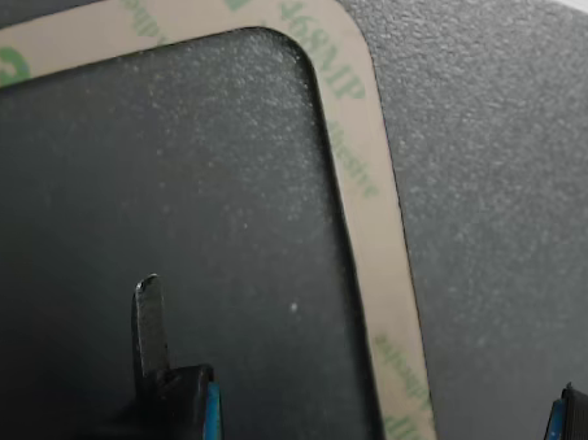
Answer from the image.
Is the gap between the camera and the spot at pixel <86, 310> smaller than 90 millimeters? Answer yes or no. No
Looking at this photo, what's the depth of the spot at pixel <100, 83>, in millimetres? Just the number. 170
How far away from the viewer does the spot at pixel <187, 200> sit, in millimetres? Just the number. 178
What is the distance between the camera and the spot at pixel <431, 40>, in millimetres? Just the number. 172
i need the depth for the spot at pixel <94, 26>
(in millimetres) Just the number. 162
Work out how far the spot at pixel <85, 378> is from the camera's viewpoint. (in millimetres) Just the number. 188
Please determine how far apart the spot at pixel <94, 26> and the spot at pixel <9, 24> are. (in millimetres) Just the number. 19
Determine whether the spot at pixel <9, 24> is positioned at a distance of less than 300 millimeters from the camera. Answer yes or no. Yes
